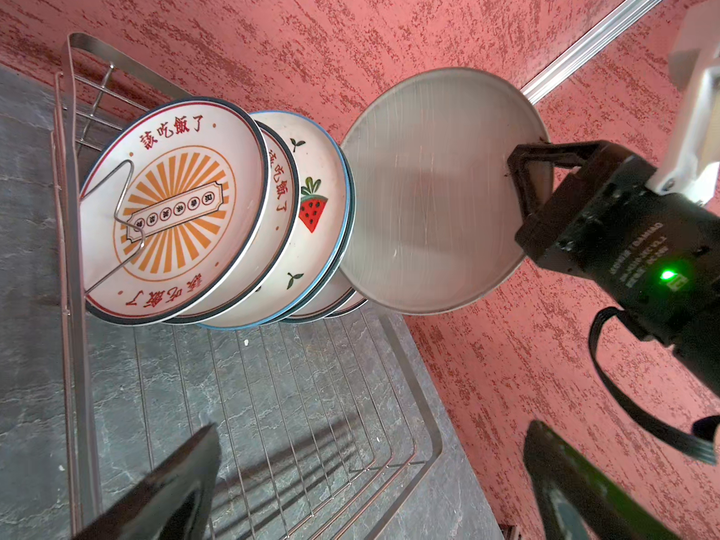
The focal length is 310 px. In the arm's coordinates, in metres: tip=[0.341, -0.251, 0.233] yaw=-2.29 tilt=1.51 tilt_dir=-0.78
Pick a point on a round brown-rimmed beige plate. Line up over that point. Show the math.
Round brown-rimmed beige plate: pixel (429, 145)
Going straight down, the gripper lands: below the image
Gap right in the image ≈ 0.012 m
Gap up in the image ≈ 0.243 m
Image right, in the arm's axes = (cos(yaw), sin(yaw)) = (cos(-2.29), sin(-2.29)) = (-0.659, -0.752)
Image up, in the arm's axes = (-sin(yaw), cos(yaw)) = (0.752, -0.659)
Move = gap right × image right + gap up × image up = 0.012 × (-0.659, -0.752) + 0.243 × (0.752, -0.659) = (0.175, -0.169) m
Goal = tip + move = (0.341, -0.251) + (0.175, -0.169) = (0.516, -0.420) m
Distance to move = √(0.175² + (-0.169)²) = 0.243 m
Lined up before moving (within 0.02 m)? 0.243 ≥ 0.02, so no
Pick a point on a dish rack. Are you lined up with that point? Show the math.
Dish rack: pixel (326, 464)
Going straight down, the gripper lands: below the image
Gap right in the image ≈ 0.172 m
Gap up in the image ≈ 0.130 m
Image right, in the arm's axes = (cos(yaw), sin(yaw)) = (cos(-2.29), sin(-2.29)) = (-0.659, -0.752)
Image up, in the arm's axes = (-sin(yaw), cos(yaw)) = (0.752, -0.659)
Move = gap right × image right + gap up × image up = 0.172 × (-0.659, -0.752) + 0.130 × (0.752, -0.659) = (-0.016, -0.215) m
Goal = tip + move = (0.341, -0.251) + (-0.016, -0.215) = (0.325, -0.466) m
Distance to move = √((-0.016)² + (-0.215)²) = 0.216 m
Lined up (within 0.02 m)? 0.216 ≥ 0.02, so no
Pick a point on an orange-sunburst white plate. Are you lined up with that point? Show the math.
Orange-sunburst white plate: pixel (195, 147)
Going straight down, the gripper lands: below the image
Gap right in the image ≈ -0.125 m
Gap up in the image ≈ 0.217 m
Image right, in the arm's axes = (cos(yaw), sin(yaw)) = (cos(-2.29), sin(-2.29)) = (-0.659, -0.752)
Image up, in the arm's axes = (-sin(yaw), cos(yaw)) = (0.752, -0.659)
Move = gap right × image right + gap up × image up = -0.125 × (-0.659, -0.752) + 0.217 × (0.752, -0.659) = (0.246, -0.049) m
Goal = tip + move = (0.341, -0.251) + (0.246, -0.049) = (0.587, -0.300) m
Distance to move = √(0.246² + (-0.049)²) = 0.251 m
Lined up (within 0.02 m)? 0.251 ≥ 0.02, so no
